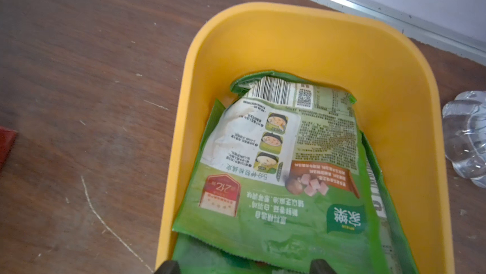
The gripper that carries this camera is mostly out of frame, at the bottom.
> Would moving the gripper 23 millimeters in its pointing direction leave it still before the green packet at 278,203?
yes
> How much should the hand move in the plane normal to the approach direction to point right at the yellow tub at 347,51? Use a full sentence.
To point right at the yellow tub, I need to shift 82 millimeters right and 89 millimeters up.
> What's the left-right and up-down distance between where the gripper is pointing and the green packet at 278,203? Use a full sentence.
The sideways and vertical offset from the gripper's axis to the green packet at 278,203 is 26 millimeters right and 9 millimeters up.
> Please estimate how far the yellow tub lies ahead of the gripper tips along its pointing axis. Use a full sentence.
Along the tool axis, the yellow tub sits beyond the tool tip by 96 millimeters.
